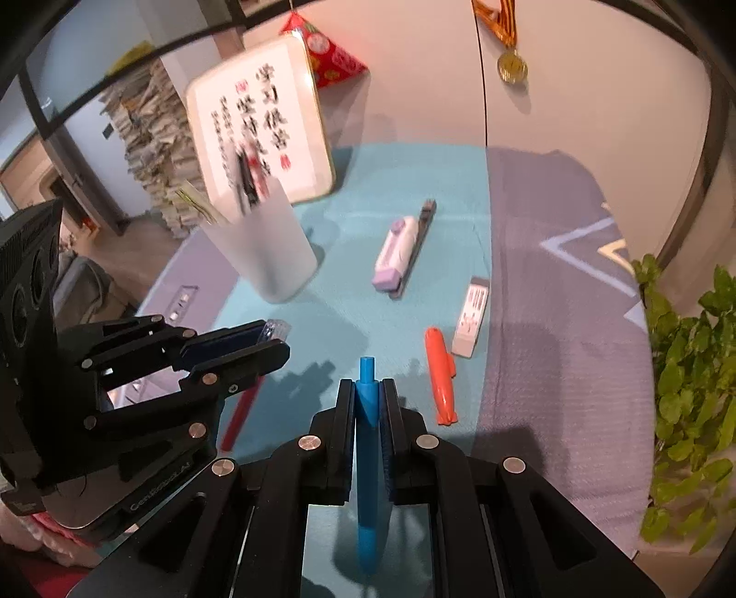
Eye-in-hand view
<question>Depth estimate for the smooth blue plastic pen located at (367, 460), please. (in cm) Answer in JSON.</question>
<answer>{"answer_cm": 11.4}</answer>
<question>Judging from the image, how far is pixel (472, 255) from pixel (248, 480)? (in cm) Answer in JSON.</question>
<answer>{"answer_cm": 23.3}</answer>
<question>So how far away from us is pixel (248, 480) in this picture? (in cm) Answer in JSON.</question>
<answer>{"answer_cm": 6.5}</answer>
<question>please estimate depth for pixel (472, 255)
(in cm) Answer in JSON.</question>
<answer>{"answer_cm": 23.4}</answer>
<question>In terms of depth, which comes first from the camera: pixel (521, 316) or pixel (450, 459)? Answer in JSON.</question>
<answer>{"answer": "pixel (450, 459)"}</answer>
<question>Which of pixel (319, 144) and pixel (292, 214) is at the front, depth-wise? Answer in JSON.</question>
<answer>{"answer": "pixel (292, 214)"}</answer>
